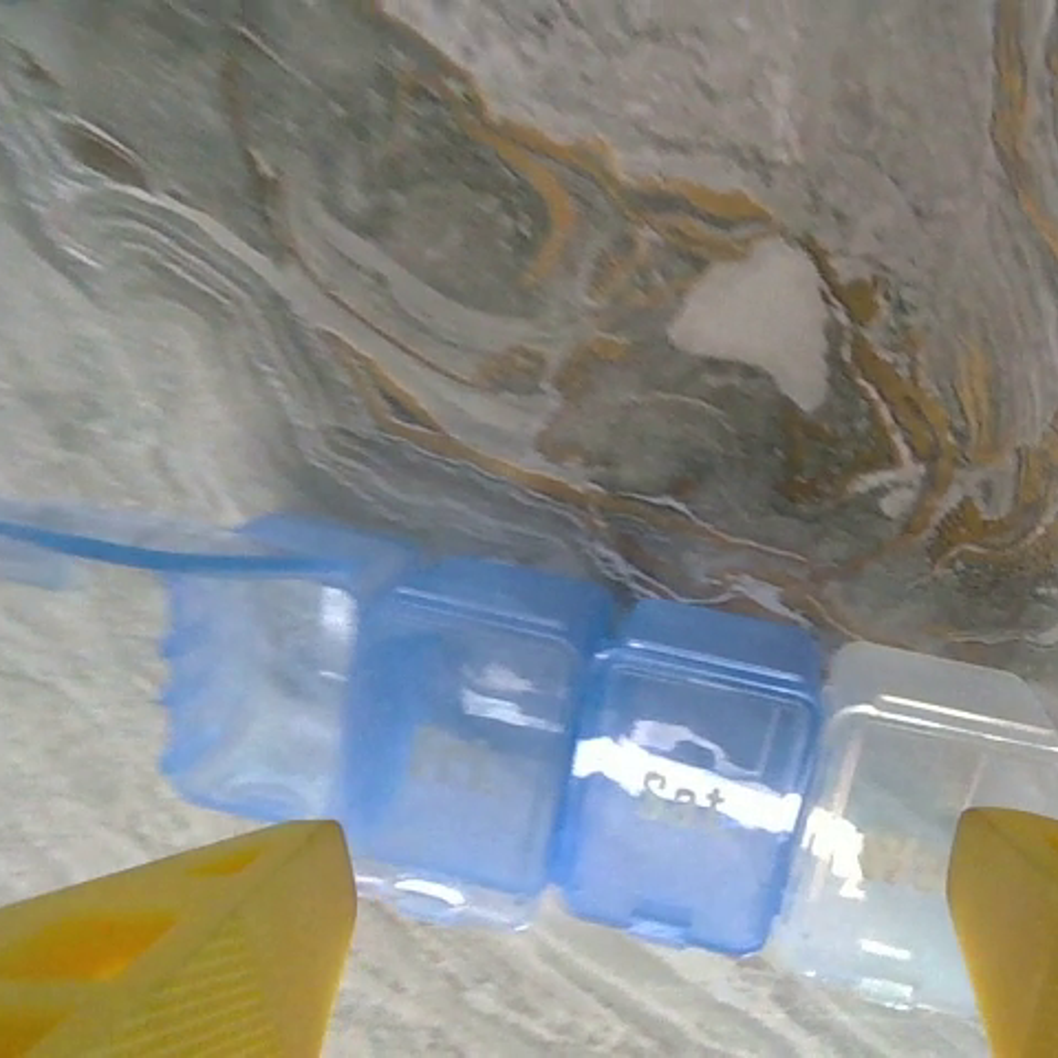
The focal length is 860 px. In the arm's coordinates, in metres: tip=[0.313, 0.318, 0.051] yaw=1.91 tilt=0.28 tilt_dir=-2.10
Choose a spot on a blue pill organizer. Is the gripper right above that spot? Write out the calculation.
Blue pill organizer: at (514, 737)
Going straight down, the gripper lands at: (665, 811)
Error right in the picture: about -0.018 m
Error up in the picture: about 0.009 m
Picture right, in the arm's axes = (cos(yaw), sin(yaw)) = (cos(1.91), sin(1.91)) = (-0.333, 0.943)
Picture up, in the arm's axes = (-sin(yaw), cos(yaw)) = (-0.943, -0.333)
Move = error right * picture right + error up * picture up = -0.018 * (-0.333, 0.943) + 0.009 * (-0.943, -0.333) = (-0.002, -0.020) m
New position = tip + move = (0.313, 0.318) + (-0.002, -0.020) = (0.311, 0.298) m
Length of the move = sqrt((-0.002)^2 + (-0.020)^2) = 0.02010 m
Lined up (within 0.02 m)? 0.02010 >= 0.02, so no
